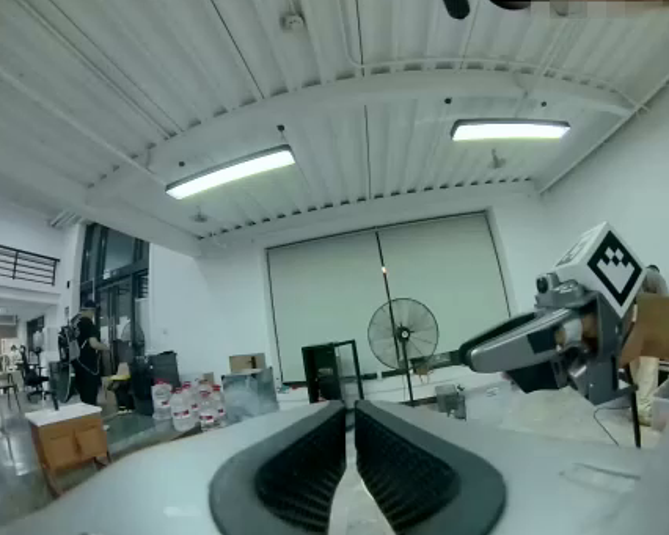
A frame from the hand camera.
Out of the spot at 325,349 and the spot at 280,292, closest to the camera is the spot at 325,349.
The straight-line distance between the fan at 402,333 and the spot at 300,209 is 2.21 m.
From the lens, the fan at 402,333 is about 2.53 m away.
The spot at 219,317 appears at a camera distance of 3.49 m.
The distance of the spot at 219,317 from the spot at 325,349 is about 1.91 m.
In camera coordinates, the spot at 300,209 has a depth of 3.40 m.
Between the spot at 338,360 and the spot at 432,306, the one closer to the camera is the spot at 338,360.
